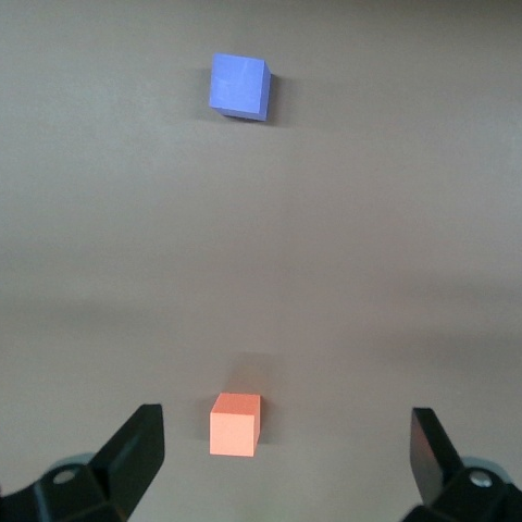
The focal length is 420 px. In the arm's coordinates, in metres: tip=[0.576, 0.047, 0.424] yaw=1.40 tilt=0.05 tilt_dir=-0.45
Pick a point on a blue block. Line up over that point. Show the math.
Blue block: at (240, 78)
Going straight down, the gripper lands at: (312, 256)
Offset right in the image ~ -0.078 m
Offset up in the image ~ 0.219 m
Image right, in the arm's axes = (cos(yaw), sin(yaw)) = (cos(1.40), sin(1.40)) = (0.170, 0.985)
Image up, in the arm's axes = (-sin(yaw), cos(yaw)) = (-0.985, 0.170)
Move = offset right * image right + offset up * image up = -0.078 * (0.170, 0.985) + 0.219 * (-0.985, 0.170) = (-0.229, -0.040) m
Goal = tip + move = (0.576, 0.047) + (-0.229, -0.040) = (0.347, 0.007) m
Length of the move = sqrt((-0.229)**2 + (-0.040)**2) = 0.232 m
Lined up already (within 0.02 m)? 0.232 >= 0.02, so no
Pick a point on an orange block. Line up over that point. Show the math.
Orange block: at (235, 415)
Going straight down, the gripper lands at: (312, 256)
Offset right in the image ~ -0.107 m
Offset up in the image ~ -0.212 m
Image right, in the arm's axes = (cos(yaw), sin(yaw)) = (cos(1.40), sin(1.40)) = (0.170, 0.985)
Image up, in the arm's axes = (-sin(yaw), cos(yaw)) = (-0.985, 0.170)
Move = offset right * image right + offset up * image up = -0.107 * (0.170, 0.985) + (-0.212) * (-0.985, 0.170) = (0.191, -0.141) m
Goal = tip + move = (0.576, 0.047) + (0.191, -0.141) = (0.767, -0.094) m
Length of the move = sqrt(0.191**2 + (-0.141)**2) = 0.237 m
Lined up already (within 0.02 m)? 0.237 >= 0.02, so no
